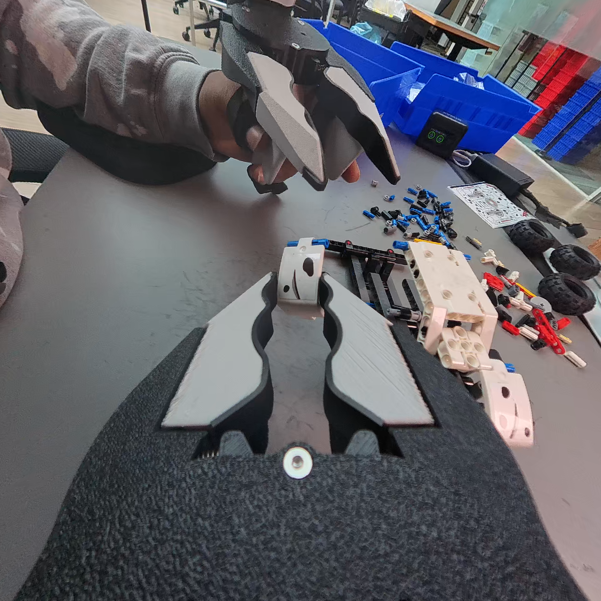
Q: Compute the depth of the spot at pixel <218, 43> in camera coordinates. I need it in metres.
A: It's about 2.714 m away.
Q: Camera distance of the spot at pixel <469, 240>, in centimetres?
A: Somewhere near 34.9 cm.
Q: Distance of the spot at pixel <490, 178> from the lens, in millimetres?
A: About 492 mm.
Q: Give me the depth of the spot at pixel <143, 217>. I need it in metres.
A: Its depth is about 0.233 m.
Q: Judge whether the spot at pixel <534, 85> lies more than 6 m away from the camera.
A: no
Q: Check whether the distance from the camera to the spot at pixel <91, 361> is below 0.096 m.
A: no
